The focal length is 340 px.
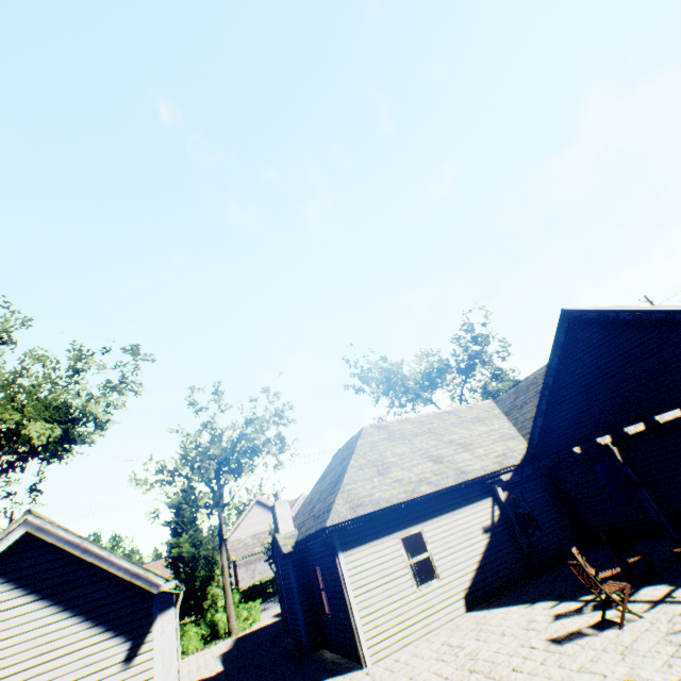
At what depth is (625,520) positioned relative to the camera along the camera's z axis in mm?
12180

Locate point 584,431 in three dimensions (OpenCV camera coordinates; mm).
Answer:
(9469, 3528, 13203)

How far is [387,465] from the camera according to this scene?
46.5ft

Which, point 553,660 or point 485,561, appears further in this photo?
point 485,561

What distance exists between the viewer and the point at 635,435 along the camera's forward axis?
9086mm

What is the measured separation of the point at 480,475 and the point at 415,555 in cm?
401

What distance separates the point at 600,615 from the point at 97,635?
36.0 ft

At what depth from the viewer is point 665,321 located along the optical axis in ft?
35.5

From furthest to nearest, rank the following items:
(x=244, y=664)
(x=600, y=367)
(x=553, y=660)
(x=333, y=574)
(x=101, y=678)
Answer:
1. (x=244, y=664)
2. (x=600, y=367)
3. (x=333, y=574)
4. (x=101, y=678)
5. (x=553, y=660)

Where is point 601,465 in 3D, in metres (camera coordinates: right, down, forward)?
(13.26, 6.35, 17.28)

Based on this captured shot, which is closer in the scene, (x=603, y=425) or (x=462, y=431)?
(x=603, y=425)

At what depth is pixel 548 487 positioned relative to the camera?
46.9 feet

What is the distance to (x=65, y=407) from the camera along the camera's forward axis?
73.8 ft

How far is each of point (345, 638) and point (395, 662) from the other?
7.10 ft

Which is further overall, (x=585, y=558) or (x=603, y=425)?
(x=603, y=425)

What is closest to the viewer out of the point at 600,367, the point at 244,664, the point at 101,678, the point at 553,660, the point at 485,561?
the point at 553,660

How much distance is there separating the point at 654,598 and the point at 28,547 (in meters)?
14.2

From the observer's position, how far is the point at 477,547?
11.8m

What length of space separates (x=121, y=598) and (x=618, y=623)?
35.4ft

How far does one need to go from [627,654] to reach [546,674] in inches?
52.8

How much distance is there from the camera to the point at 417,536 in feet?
38.3

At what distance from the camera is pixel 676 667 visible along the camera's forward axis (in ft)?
16.2

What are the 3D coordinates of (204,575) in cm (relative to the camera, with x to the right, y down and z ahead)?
(-1055, 1825, 2648)
